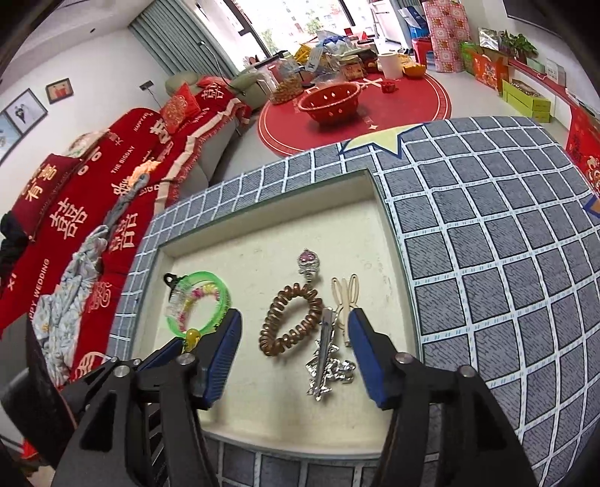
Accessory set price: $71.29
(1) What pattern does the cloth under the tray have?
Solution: A grid of grey squares with pale lines
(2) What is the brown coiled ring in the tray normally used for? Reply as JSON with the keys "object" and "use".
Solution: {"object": "coiled hair tie", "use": "holding hair back"}
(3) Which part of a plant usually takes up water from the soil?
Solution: The roots
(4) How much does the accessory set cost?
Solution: The accessory set costs $71.29.
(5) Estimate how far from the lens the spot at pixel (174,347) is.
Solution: roughly 6.3 inches
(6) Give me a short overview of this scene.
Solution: A gripper with dark blue fingertips is positioned over a pale tray of small accessories on a cloth-covered table. Behind it is a bright living room with a sofa draped in red fabric and a round red table crowded with containers and other items.
